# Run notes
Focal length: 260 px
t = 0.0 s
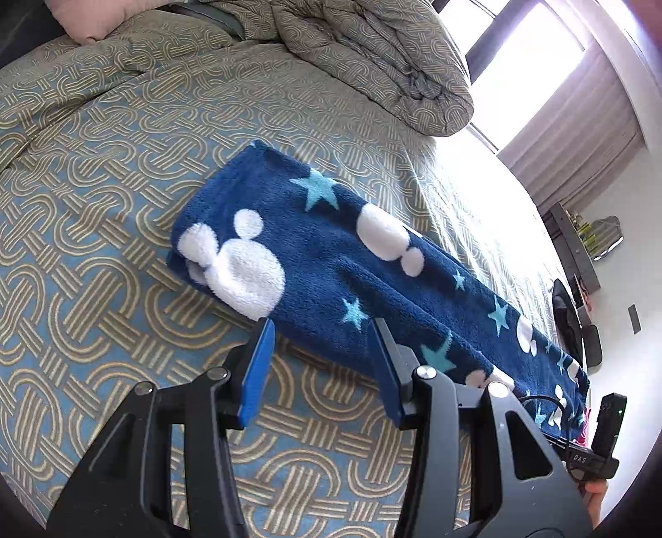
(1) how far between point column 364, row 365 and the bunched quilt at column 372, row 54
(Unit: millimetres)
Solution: 783
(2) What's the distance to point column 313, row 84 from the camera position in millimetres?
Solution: 474
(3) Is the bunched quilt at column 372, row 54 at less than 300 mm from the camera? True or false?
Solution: false
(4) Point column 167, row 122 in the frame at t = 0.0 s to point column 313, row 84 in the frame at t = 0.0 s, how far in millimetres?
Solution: 366
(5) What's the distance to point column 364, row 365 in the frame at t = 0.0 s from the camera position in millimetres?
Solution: 171
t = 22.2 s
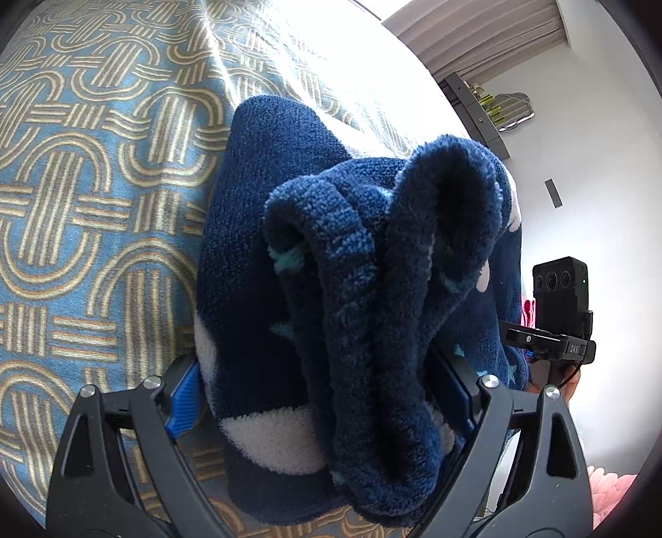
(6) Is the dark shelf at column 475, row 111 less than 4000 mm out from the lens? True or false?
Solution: true
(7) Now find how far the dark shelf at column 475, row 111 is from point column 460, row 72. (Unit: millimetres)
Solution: 524
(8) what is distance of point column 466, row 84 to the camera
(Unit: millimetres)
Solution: 1769
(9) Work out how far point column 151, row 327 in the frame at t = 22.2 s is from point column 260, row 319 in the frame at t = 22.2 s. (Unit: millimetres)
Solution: 52
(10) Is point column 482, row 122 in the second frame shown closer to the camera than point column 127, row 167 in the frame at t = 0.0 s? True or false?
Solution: false
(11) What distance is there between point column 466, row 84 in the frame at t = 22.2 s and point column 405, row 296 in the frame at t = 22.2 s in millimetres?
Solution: 2878
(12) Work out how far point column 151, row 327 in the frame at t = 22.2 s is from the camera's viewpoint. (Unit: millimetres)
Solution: 89
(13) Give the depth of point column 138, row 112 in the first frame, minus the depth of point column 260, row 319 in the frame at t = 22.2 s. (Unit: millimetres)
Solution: 147
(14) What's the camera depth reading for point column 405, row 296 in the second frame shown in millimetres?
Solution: 63
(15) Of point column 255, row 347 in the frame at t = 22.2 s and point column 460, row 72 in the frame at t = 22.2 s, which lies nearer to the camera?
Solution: point column 255, row 347 in the frame at t = 22.2 s
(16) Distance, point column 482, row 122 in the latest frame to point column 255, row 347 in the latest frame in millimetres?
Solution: 2581
